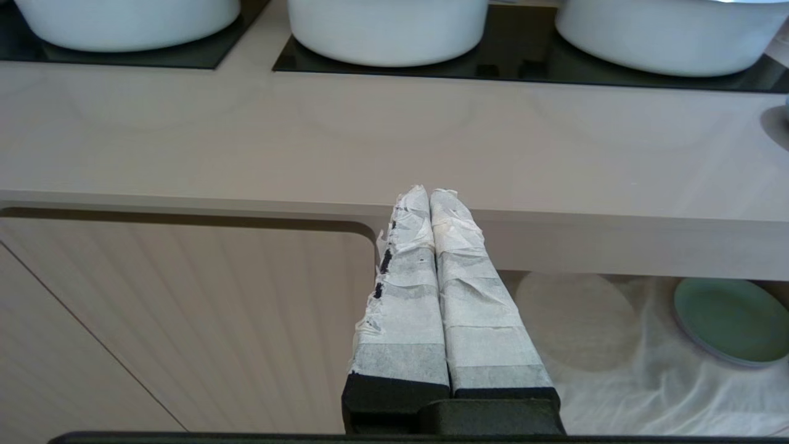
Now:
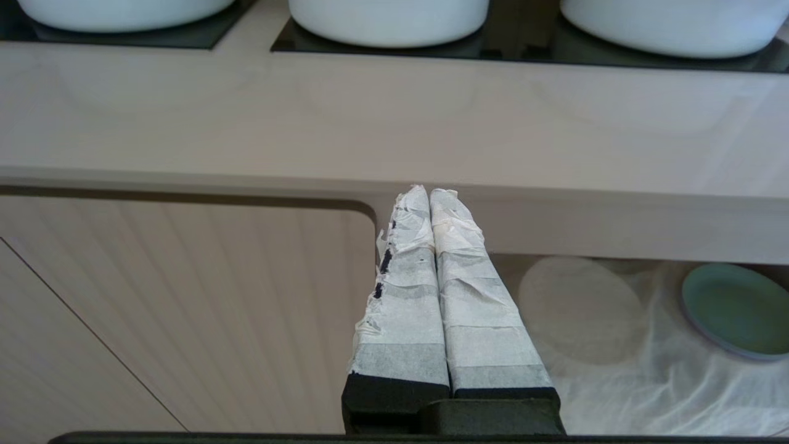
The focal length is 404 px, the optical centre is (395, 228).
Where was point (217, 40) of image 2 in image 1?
[220, 60]
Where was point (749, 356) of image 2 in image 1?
[739, 363]
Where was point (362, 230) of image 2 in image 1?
[360, 250]
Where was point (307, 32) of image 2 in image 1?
[309, 51]
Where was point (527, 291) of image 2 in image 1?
[523, 298]
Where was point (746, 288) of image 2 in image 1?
[736, 296]
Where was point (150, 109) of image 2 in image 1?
[156, 131]
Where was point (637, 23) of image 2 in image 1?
[629, 42]
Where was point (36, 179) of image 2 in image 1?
[49, 202]
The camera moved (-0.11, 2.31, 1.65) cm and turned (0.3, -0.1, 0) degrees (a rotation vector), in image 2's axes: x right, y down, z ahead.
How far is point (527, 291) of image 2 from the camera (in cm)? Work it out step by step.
In image 1: (523, 298)
Lens distortion: small
Without the rotation = (523, 298) rotated by (-0.3, 0.1, 0) degrees = (524, 300)
Shift in y = 300 − 291 = 9 px, too small to triangulate
Depth by eye ≈ 78.8 cm
